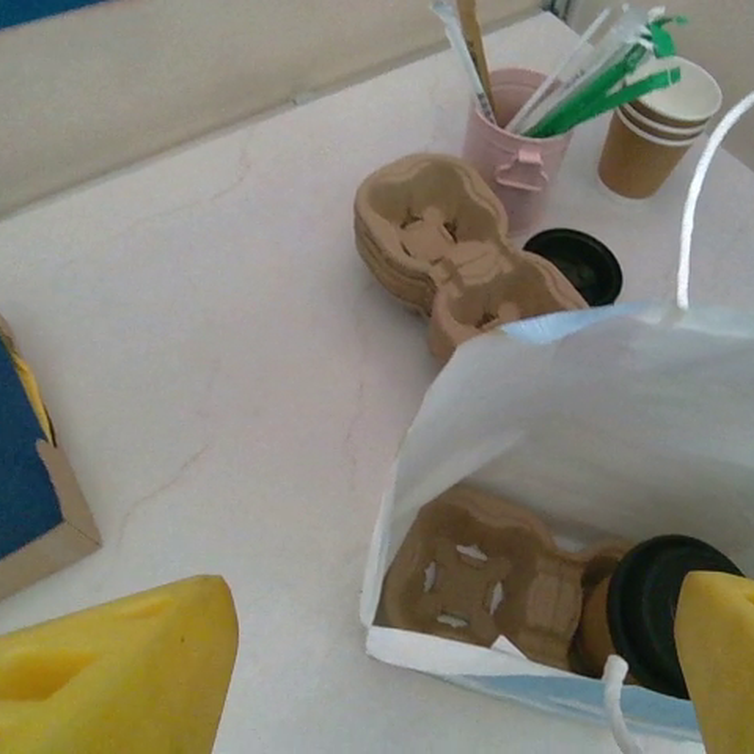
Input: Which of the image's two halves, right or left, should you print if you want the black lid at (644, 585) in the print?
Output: right
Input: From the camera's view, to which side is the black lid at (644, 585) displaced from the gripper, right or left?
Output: right
